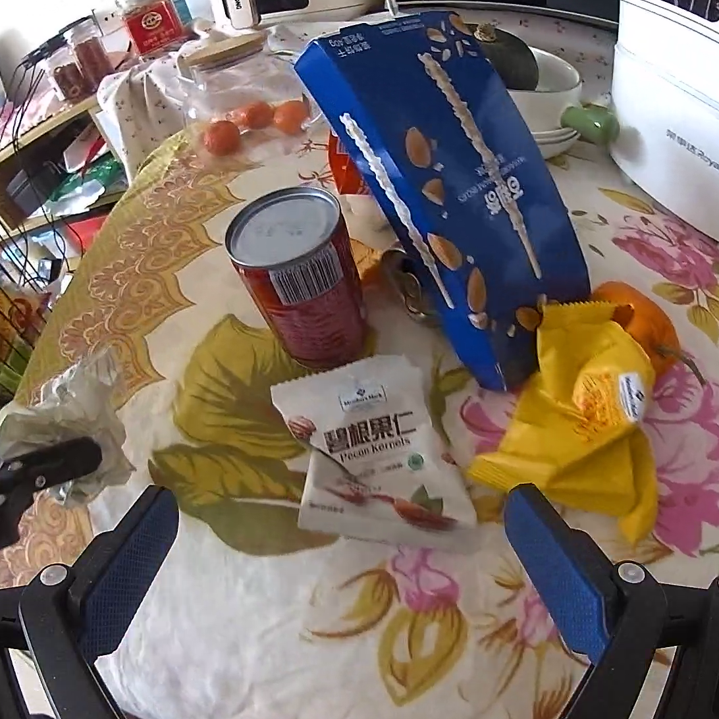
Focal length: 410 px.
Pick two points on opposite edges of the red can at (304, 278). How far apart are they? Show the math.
True size ≈ 4.6 cm
Opposite edges: (249, 293), (355, 265)
Size in the image = √((355 − 249)² + (293 − 265)²) = 110 px
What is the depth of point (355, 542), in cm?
16.7
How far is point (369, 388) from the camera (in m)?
0.180
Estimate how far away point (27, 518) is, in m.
0.195
